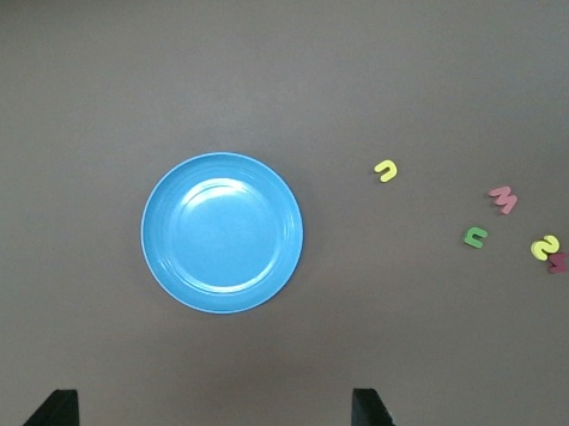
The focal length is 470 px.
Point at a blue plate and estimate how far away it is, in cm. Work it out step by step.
Position in the image: (223, 233)
Opposite edges: (164, 175), (279, 290)
Size in pixels = sqrt((279 - 164)^2 + (290 - 175)^2) = 163 px
True size ≈ 19.9 cm
Distance = focal length * true size / size in pixels = 470 * 19.9 / 163 = 57.4 cm
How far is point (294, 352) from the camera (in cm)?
59.9
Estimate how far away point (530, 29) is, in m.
0.572
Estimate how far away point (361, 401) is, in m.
0.141
